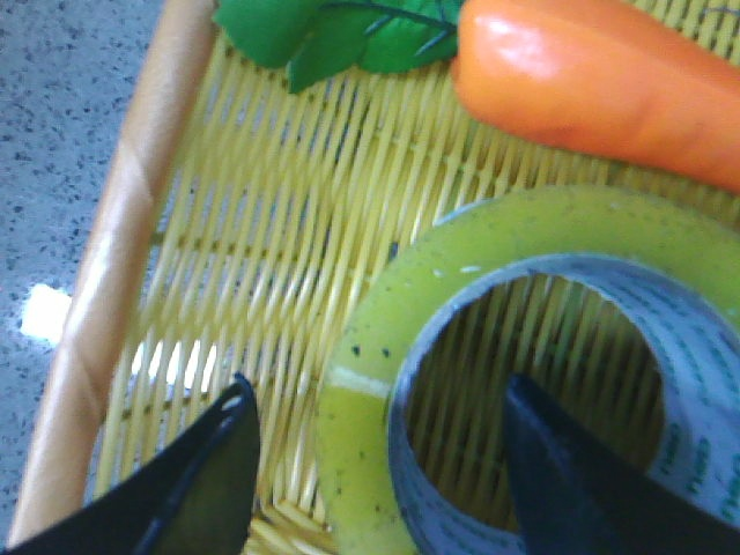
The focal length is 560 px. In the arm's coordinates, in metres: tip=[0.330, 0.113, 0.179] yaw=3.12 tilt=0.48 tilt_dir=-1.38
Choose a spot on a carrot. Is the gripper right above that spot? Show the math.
Carrot: at (584, 75)
Where the gripper would land: (381, 412)
Gap right in the picture: about 0.053 m
Gap up in the picture: about 0.081 m
Picture right, in the arm's axes = (cos(yaw), sin(yaw)) = (cos(3.12), sin(3.12)) = (-1.000, 0.022)
Picture up, in the arm's axes = (-sin(yaw), cos(yaw)) = (-0.022, -1.000)
Move = gap right * picture right + gap up * picture up = 0.053 * (-1.000, 0.022) + 0.081 * (-0.022, -1.000) = (-0.055, -0.080) m
Target = tip + move = (0.330, 0.113) + (-0.055, -0.080) = (0.275, 0.033) m
Distance to move = sqrt((-0.055)^2 + (-0.080)^2) = 0.097 m
Lined up (within 0.02 m)? 0.097 >= 0.02, so no
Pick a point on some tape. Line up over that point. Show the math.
Tape: at (659, 259)
Where the gripper would land: (381, 412)
Gap right in the picture: about 0.062 m
Gap up in the picture: about 0.031 m
Picture right, in the arm's axes = (cos(yaw), sin(yaw)) = (cos(3.12), sin(3.12)) = (-1.000, 0.022)
Picture up, in the arm's axes = (-sin(yaw), cos(yaw)) = (-0.022, -1.000)
Move = gap right * picture right + gap up * picture up = 0.062 * (-1.000, 0.022) + 0.031 * (-0.022, -1.000) = (-0.063, -0.030) m
Target = tip + move = (0.330, 0.113) + (-0.063, -0.030) = (0.267, 0.083) m
Distance to move = sqrt((-0.063)^2 + (-0.030)^2) = 0.070 m
Lined up already (within 0.02 m)? 0.070 >= 0.02, so no
